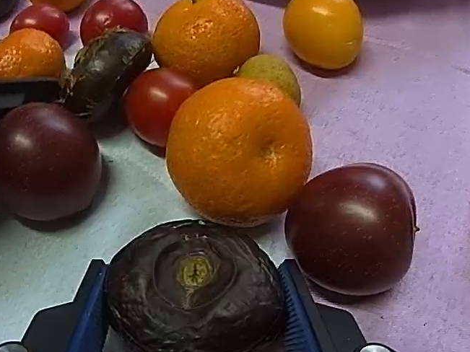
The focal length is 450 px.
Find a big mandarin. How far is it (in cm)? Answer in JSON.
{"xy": [238, 154], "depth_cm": 12.2}
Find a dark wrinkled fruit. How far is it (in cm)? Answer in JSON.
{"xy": [194, 297], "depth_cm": 10.3}
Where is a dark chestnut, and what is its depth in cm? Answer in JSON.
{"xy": [351, 226], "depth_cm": 10.7}
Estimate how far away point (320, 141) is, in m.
0.164
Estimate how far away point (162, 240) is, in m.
0.114
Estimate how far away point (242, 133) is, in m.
0.122
